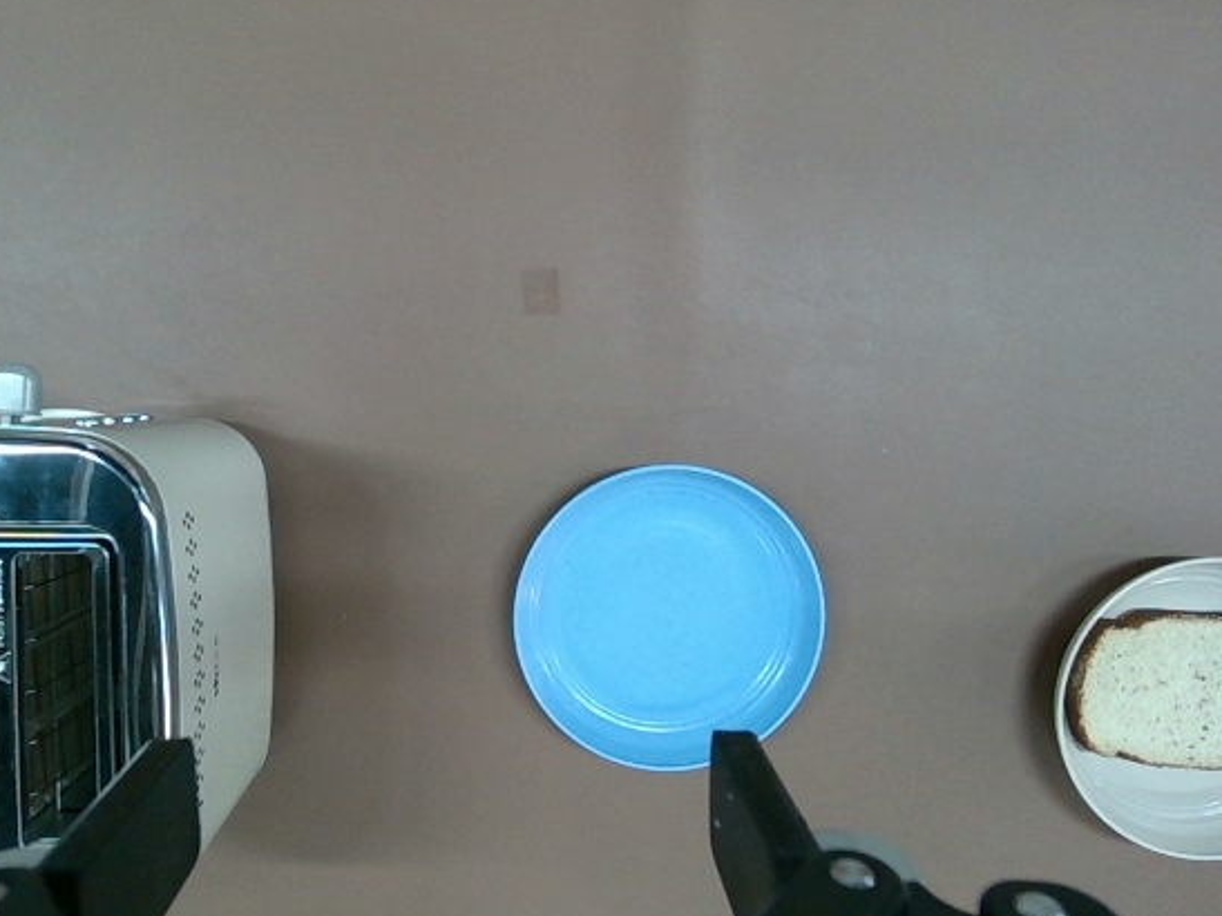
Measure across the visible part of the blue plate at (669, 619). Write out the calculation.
Real size ≈ 19.9 cm
Edges: (528, 683), (808, 548)
Size in the image = sqrt((808 - 528)^2 + (683 - 548)^2) = 311 px
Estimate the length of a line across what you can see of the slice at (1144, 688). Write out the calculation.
Real size ≈ 10.0 cm
Edges: (1144, 611), (1144, 762)
Size in the image = 762 - 611 = 151 px
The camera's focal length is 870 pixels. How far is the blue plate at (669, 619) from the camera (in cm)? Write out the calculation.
Distance from the camera = focal length * real size / size in the image = 870 * 19.9 / 311 = 55.7 cm
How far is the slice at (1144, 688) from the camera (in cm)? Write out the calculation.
Distance from the camera = focal length * real size / size in the image = 870 * 10.0 / 151 = 57.6 cm
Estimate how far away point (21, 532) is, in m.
0.388
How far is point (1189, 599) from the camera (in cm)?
56.1
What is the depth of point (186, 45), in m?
0.557
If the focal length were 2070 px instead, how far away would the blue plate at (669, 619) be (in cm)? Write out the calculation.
Distance from the camera = focal length * real size / size in the image = 2070 * 19.9 / 311 = 132.5 cm
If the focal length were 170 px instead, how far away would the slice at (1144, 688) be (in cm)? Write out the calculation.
Distance from the camera = focal length * real size / size in the image = 170 * 10.0 / 151 = 11.3 cm
